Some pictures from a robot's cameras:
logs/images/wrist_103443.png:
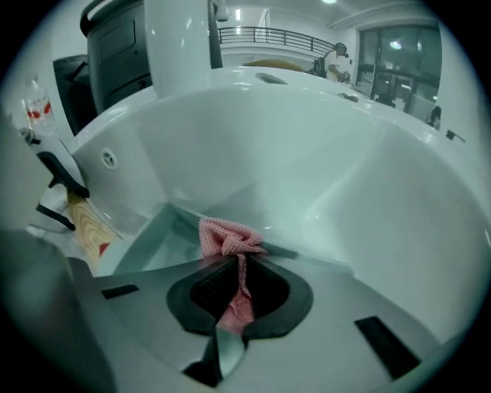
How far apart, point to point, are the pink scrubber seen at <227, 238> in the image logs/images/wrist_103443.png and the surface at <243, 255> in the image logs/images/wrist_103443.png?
22 millimeters
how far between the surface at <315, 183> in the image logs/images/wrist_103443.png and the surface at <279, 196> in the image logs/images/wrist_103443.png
39 millimeters
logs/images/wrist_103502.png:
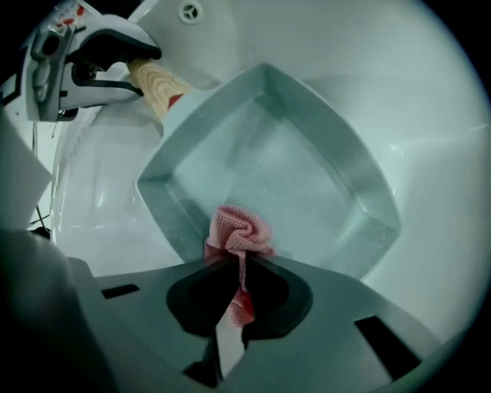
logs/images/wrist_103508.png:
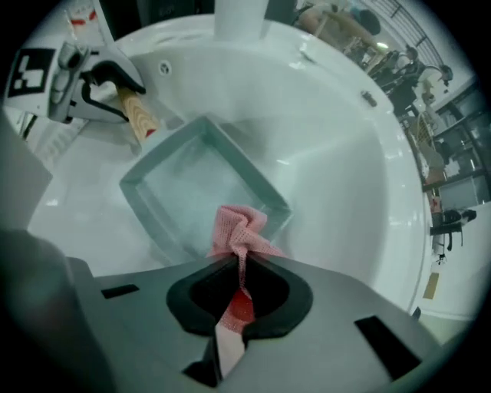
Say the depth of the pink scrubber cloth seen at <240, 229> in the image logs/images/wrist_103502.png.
101 millimeters
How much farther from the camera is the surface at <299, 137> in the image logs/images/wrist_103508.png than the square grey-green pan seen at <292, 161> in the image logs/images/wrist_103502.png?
43 millimeters
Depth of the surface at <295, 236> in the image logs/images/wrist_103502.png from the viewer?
106 millimeters
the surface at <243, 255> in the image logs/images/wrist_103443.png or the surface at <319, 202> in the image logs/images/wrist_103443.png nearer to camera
The surface at <243, 255> in the image logs/images/wrist_103443.png
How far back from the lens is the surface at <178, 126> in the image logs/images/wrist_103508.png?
185 millimeters
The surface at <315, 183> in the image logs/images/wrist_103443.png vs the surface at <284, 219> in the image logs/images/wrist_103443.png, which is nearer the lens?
The surface at <315, 183> in the image logs/images/wrist_103443.png
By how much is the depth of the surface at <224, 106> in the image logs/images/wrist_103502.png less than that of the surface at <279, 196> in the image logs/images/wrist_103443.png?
28 millimeters
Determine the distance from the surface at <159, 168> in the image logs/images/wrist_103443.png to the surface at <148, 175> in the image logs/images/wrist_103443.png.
19 millimeters
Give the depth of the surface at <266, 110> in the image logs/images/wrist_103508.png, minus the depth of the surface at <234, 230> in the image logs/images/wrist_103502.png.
26 millimeters
